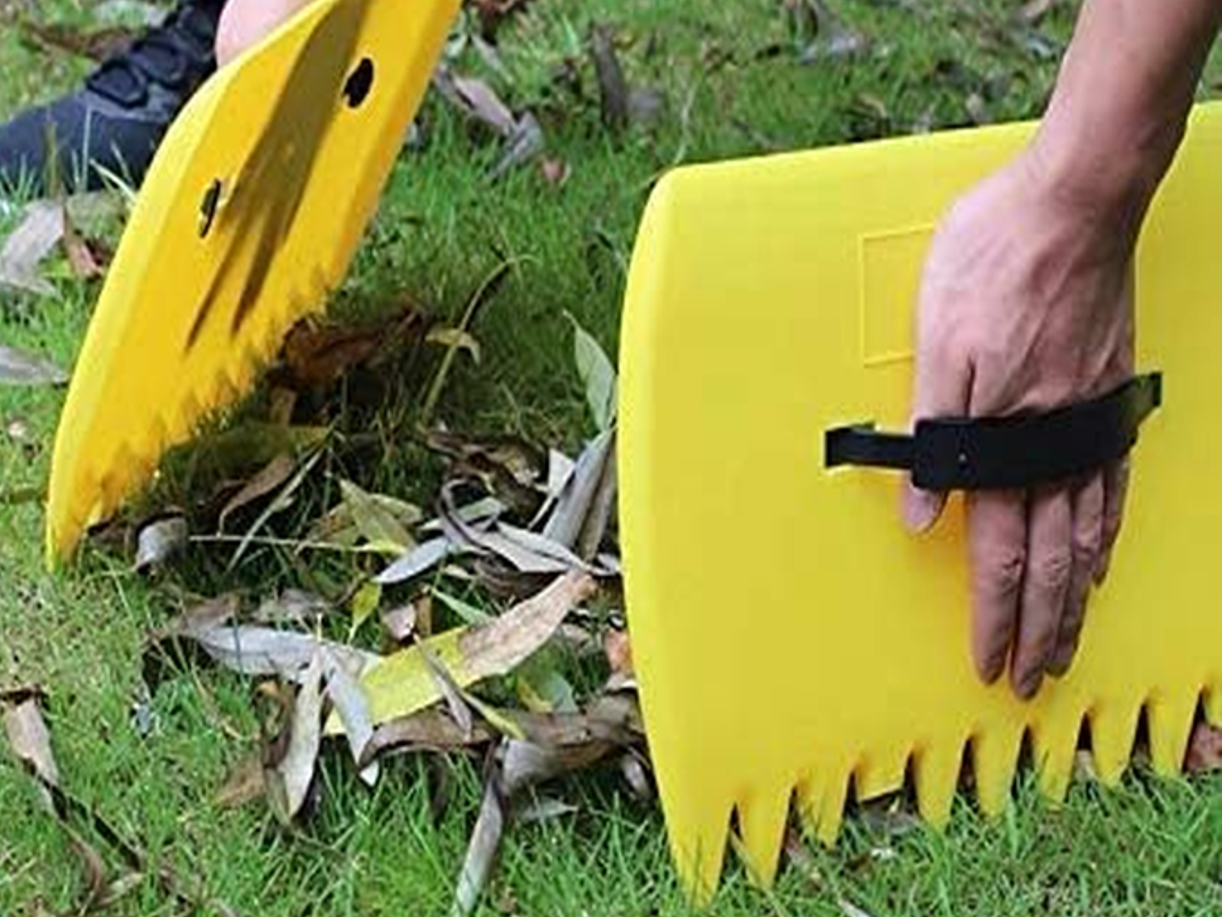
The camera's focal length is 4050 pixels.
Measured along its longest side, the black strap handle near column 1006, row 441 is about 0.11 m.
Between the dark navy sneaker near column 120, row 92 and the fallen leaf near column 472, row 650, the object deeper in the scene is the dark navy sneaker.
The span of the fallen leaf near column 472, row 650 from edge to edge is 0.02 m.
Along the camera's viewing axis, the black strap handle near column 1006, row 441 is 1.35 m out.
